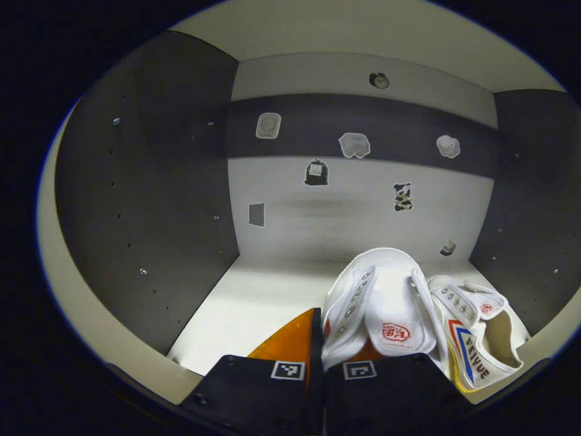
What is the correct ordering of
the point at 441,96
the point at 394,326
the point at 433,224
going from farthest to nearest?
1. the point at 433,224
2. the point at 441,96
3. the point at 394,326

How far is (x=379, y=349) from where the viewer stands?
0.069 metres

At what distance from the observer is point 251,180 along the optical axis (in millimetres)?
309

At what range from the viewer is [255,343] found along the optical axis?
180mm

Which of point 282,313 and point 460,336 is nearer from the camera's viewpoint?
point 460,336

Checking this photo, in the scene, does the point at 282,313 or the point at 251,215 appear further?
the point at 251,215

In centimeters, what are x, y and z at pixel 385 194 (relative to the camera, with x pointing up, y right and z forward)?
(4.4, 14.6, 27.3)

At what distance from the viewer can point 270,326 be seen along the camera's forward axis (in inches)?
8.20

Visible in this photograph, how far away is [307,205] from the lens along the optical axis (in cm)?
31.0

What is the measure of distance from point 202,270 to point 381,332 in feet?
0.835

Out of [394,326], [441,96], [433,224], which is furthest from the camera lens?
[433,224]

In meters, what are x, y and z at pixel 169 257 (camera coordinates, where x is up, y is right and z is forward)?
(-0.051, -0.147, 0.194)

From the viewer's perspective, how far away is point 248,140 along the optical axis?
0.278 metres

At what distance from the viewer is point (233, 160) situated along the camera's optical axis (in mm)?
301

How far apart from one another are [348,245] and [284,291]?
14.6cm

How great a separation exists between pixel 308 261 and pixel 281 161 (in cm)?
21.0

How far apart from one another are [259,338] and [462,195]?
1.312 feet

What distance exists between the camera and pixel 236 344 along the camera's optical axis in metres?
0.177

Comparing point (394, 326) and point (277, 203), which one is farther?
point (277, 203)

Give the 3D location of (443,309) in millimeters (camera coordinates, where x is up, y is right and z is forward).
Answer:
(-123, 172, 149)

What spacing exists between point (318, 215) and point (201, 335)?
10.68 inches

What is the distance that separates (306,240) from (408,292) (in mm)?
235

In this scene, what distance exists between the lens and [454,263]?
29.0cm
